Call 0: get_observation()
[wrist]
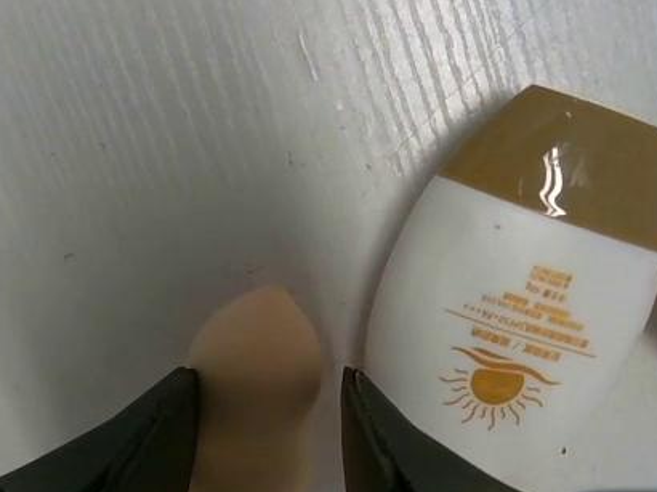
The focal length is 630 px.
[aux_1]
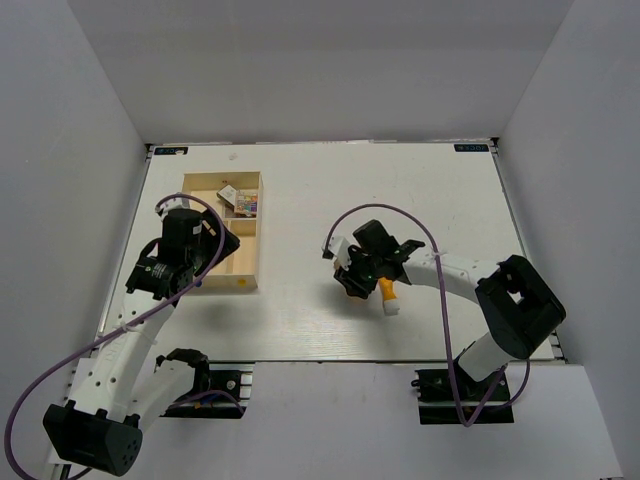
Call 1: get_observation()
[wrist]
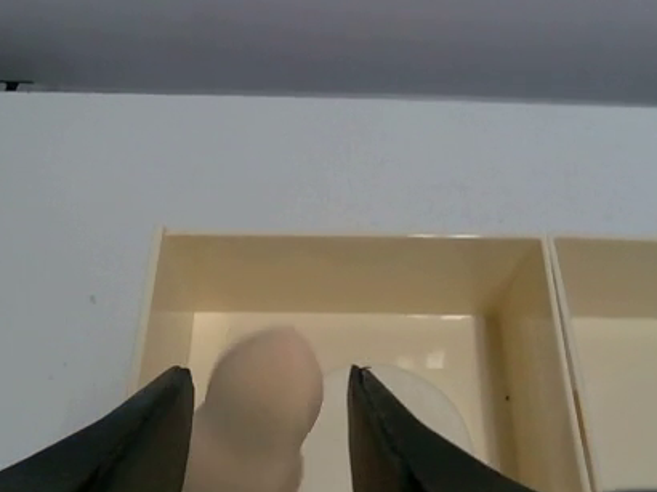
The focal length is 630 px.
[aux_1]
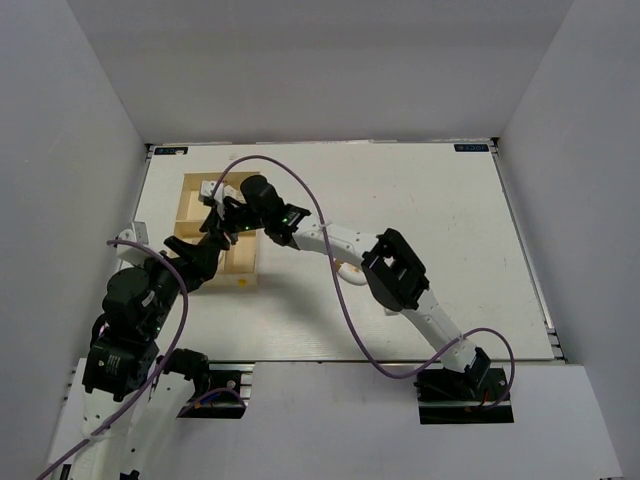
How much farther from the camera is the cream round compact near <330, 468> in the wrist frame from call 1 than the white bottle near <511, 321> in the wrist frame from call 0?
14.0 centimetres

